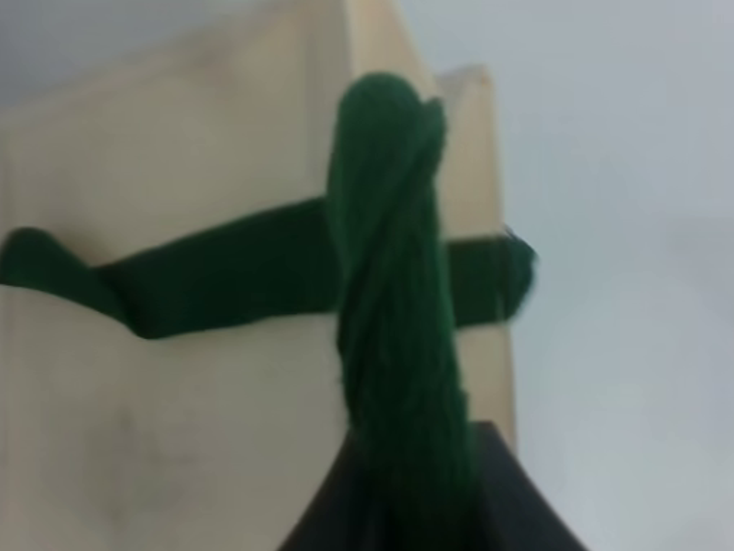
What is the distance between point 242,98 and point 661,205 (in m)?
0.248

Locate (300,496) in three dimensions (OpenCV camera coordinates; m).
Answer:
(-0.029, 0.097, 0.387)

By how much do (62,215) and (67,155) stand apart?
0.029 meters

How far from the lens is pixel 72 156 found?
422 mm

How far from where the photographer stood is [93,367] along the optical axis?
15.90 inches

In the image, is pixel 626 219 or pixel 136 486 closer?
pixel 136 486

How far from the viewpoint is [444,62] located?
485 mm

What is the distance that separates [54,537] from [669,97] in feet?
1.332

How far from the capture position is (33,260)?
1.329 ft

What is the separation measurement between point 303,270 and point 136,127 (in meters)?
0.110

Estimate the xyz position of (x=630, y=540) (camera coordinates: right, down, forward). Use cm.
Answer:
(13.9, 14.0, 46.5)

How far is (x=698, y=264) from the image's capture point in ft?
1.662

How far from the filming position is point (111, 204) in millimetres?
414

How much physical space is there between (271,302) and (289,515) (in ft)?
0.305

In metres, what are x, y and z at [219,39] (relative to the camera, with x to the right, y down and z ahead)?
(-0.071, -0.115, 0.435)

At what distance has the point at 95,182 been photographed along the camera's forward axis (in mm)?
418

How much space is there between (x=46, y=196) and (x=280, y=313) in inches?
4.95

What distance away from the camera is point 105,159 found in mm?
419

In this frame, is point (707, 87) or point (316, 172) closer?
point (316, 172)

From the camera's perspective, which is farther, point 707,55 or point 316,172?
point 707,55

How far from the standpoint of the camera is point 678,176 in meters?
0.514
